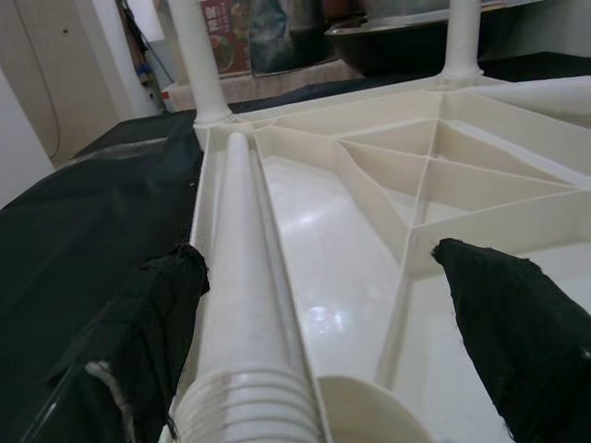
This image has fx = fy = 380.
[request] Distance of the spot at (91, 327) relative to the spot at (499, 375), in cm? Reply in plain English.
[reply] roughly 7.9 cm
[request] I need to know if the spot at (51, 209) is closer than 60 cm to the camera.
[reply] yep
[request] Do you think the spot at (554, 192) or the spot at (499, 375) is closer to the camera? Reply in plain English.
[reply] Pretty sure it's the spot at (499, 375).
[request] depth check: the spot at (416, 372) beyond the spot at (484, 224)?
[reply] nope
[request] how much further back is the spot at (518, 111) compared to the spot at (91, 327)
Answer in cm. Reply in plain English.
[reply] Something like 26.3 cm.
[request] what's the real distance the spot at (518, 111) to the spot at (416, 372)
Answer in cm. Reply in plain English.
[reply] Just about 27.9 cm.
